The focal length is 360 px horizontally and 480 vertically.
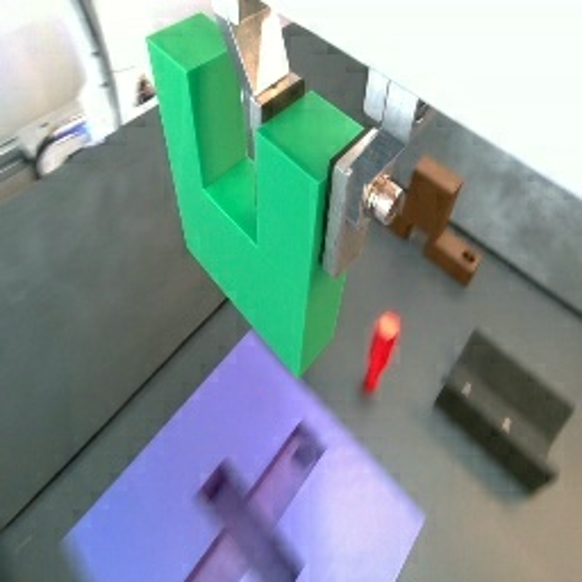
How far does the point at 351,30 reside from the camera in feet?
0.25

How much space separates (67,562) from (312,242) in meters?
0.38

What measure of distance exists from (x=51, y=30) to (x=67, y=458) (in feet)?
2.16

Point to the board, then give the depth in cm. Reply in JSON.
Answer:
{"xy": [251, 489], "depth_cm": 33.9}

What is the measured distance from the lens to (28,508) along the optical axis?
37.5cm

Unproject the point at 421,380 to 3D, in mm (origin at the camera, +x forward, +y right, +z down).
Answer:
(449, 174, 83)

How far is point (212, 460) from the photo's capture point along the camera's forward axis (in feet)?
1.14

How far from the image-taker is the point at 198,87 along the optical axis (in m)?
0.16

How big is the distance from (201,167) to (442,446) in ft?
1.21

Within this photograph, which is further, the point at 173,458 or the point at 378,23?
the point at 173,458

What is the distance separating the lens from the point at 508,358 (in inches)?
16.73

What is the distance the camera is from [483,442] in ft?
1.31

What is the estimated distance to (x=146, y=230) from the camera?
0.43m

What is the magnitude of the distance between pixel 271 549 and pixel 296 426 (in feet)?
0.30

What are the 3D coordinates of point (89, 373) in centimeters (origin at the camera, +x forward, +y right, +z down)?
(40.1, -22.0, 6.8)

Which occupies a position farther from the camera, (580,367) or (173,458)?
(580,367)

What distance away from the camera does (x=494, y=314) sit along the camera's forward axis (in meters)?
0.50

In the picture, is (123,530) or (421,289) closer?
(123,530)
